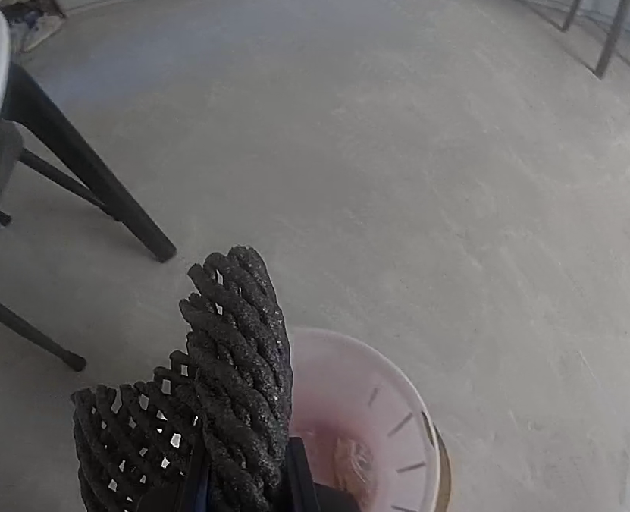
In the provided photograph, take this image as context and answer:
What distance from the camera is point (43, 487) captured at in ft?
2.705

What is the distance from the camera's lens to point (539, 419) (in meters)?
0.842

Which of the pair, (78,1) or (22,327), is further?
(78,1)

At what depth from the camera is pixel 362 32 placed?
149.9 centimetres

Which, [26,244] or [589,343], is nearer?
[589,343]

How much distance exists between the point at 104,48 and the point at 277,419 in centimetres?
197.3

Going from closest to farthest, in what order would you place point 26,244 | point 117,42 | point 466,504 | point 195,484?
point 195,484
point 466,504
point 26,244
point 117,42

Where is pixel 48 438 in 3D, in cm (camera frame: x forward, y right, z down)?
(88.4, -60.6, 40.3)

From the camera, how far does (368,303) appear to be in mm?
996

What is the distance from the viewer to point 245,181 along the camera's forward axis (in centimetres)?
119.4

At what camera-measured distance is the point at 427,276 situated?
1.019 m

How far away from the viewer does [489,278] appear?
1007mm

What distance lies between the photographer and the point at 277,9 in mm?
1623

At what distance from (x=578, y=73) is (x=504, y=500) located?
54.21 inches

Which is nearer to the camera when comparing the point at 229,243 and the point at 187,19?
the point at 229,243

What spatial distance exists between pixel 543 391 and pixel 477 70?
39.55 inches

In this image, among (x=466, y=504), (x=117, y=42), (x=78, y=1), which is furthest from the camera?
(x=78, y=1)

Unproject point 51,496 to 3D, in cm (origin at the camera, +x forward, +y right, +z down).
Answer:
(81.4, -57.8, 52.0)

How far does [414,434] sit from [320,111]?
1077 millimetres

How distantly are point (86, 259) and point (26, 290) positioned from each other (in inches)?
7.86

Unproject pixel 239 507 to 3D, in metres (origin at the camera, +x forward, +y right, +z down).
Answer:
(0.087, -0.015, 0.052)

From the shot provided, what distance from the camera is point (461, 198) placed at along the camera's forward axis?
1120mm

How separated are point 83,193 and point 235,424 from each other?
3.761 feet
